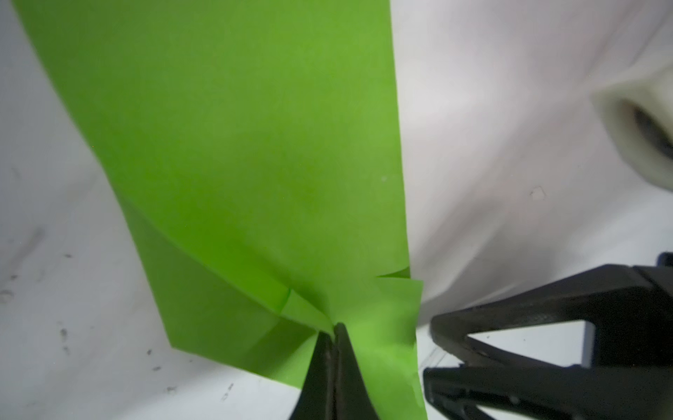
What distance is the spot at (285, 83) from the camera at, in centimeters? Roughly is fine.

roughly 8 centimeters

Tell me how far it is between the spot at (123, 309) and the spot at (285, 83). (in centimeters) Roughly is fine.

roughly 9 centimeters

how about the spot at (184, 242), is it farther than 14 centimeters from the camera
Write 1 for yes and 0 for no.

0

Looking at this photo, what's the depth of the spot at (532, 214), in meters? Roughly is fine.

roughly 0.12 meters

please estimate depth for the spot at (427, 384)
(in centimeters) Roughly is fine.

roughly 10 centimeters

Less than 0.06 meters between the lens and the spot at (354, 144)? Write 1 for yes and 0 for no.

0

